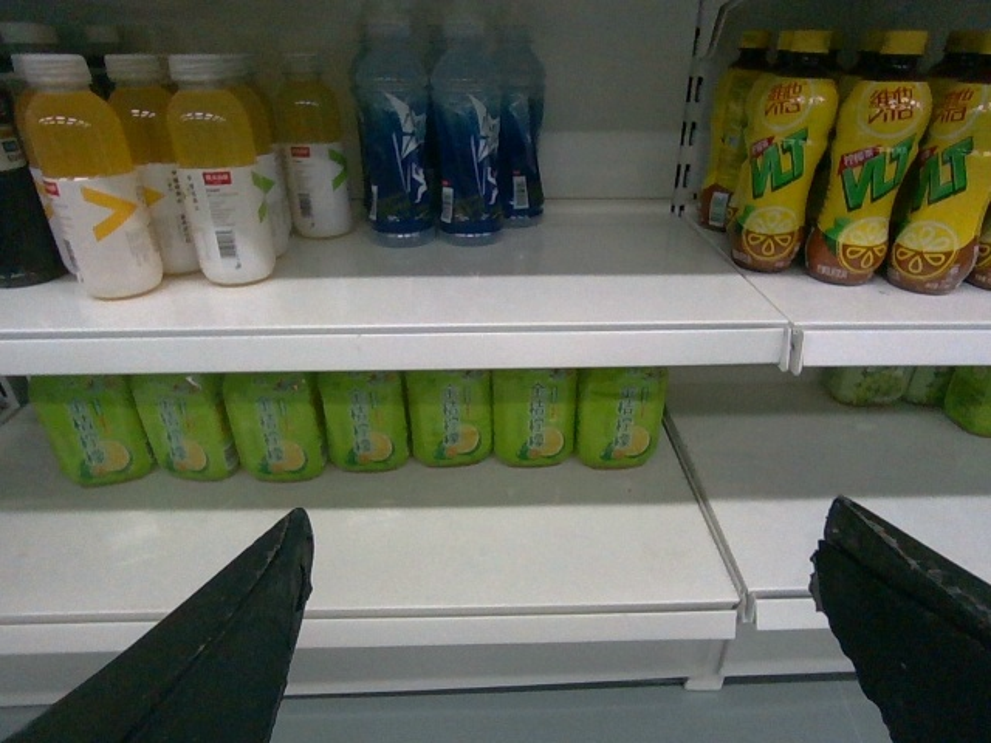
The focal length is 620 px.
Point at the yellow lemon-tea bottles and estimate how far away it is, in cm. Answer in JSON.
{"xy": [852, 172], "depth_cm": 53.0}
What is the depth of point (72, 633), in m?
0.575
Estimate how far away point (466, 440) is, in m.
0.731
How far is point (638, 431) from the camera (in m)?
0.723
